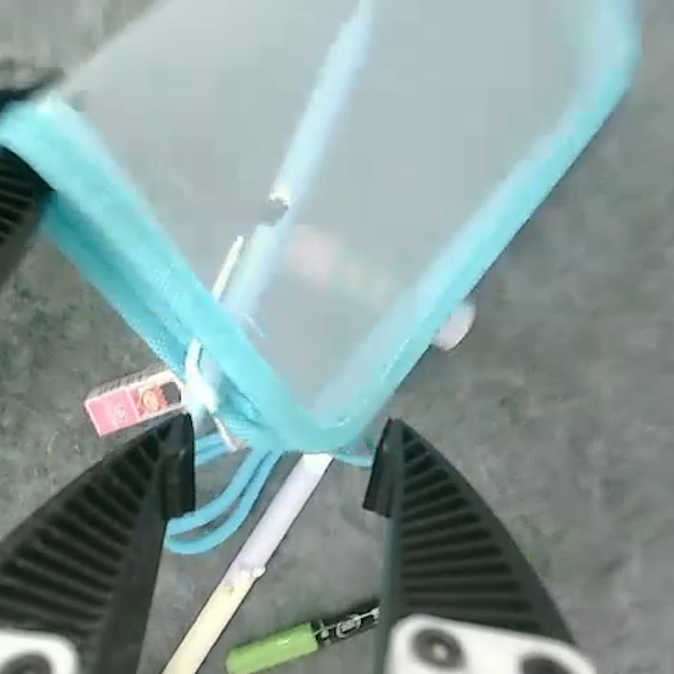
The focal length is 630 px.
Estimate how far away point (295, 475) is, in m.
0.271
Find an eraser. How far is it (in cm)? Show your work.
Pixel: (127, 403)
Opposite edges: (124, 376), (140, 423)
Span in the image = √((140 − 124)² + (423 − 376)²) = 50 px
True span ≈ 2.0 cm
Depth = focal length × true span / span in the image = 630 × 2.0 / 50 = 25.2 cm
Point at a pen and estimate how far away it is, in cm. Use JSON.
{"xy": [301, 643], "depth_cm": 27.5}
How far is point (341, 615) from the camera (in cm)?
28.5
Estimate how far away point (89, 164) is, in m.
0.148
